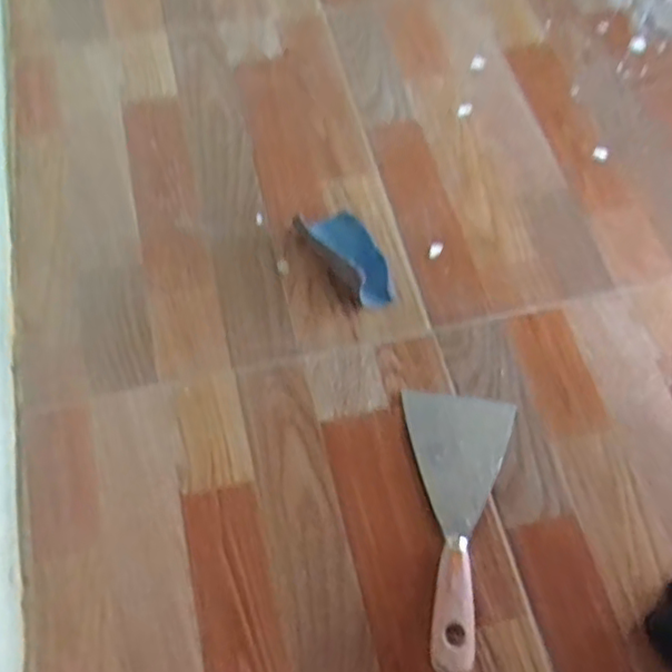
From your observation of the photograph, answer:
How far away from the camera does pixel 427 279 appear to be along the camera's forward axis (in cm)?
59.2

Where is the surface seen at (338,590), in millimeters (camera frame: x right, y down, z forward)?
(2, 180, 481)

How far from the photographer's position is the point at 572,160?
672 millimetres

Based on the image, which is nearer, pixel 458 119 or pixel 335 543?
pixel 335 543

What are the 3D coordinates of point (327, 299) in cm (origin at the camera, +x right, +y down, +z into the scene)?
(-0.7, -3.1, 57.7)

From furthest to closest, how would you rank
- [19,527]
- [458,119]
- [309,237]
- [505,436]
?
[458,119]
[309,237]
[505,436]
[19,527]

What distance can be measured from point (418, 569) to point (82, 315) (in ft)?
1.104

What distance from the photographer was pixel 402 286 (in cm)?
58.4

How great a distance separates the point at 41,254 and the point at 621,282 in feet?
1.673

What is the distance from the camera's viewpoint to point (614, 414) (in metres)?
0.556

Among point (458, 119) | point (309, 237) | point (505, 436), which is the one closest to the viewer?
point (505, 436)

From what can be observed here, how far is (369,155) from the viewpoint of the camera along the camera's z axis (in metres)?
0.654

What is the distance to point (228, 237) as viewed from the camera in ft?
1.989

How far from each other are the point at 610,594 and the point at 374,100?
491mm

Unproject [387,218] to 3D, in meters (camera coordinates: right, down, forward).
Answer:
(0.047, -0.106, 0.613)

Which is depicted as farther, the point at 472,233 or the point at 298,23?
the point at 298,23

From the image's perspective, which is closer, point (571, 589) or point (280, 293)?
point (571, 589)

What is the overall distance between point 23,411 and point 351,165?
1.198 ft

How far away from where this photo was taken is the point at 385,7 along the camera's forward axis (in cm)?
72.9

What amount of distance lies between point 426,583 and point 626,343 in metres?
0.270

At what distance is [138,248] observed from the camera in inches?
23.40

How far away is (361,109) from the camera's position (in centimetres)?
67.9

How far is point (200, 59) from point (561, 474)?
51.8cm
